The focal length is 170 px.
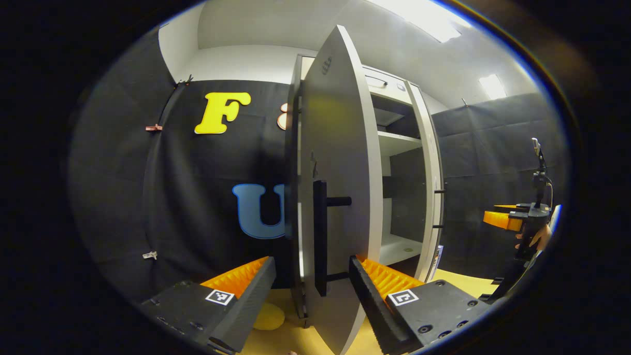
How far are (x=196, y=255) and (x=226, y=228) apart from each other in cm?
26.5

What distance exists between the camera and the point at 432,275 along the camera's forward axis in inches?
21.13

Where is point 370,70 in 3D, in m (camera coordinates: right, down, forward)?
(0.210, -0.462, 0.479)

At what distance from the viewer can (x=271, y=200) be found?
79.1cm

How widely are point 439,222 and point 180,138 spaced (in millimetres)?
1228

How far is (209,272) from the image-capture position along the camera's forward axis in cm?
60.6

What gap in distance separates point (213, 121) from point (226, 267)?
870mm

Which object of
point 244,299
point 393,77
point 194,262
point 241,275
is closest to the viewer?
point 244,299

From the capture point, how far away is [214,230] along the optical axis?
0.66 meters

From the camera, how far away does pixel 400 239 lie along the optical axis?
2.084 ft

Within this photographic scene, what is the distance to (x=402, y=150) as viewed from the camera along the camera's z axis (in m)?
0.65

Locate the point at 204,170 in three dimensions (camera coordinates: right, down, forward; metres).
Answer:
(-0.535, -0.042, 0.676)

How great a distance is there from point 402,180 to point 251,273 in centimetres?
74.5

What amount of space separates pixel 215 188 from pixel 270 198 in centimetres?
28.1

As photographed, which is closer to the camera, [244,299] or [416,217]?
[244,299]

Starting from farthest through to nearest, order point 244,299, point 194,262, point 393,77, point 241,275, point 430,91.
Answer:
point 430,91 → point 194,262 → point 393,77 → point 241,275 → point 244,299

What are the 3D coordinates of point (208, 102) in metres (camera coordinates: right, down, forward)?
(-0.592, -0.475, 0.693)

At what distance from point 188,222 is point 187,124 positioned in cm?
57.3

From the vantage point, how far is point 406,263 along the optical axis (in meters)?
0.55

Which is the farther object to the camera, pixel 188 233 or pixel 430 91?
pixel 430 91

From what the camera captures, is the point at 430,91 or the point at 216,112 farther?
the point at 430,91

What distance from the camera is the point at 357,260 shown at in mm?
126

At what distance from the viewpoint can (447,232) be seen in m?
0.98
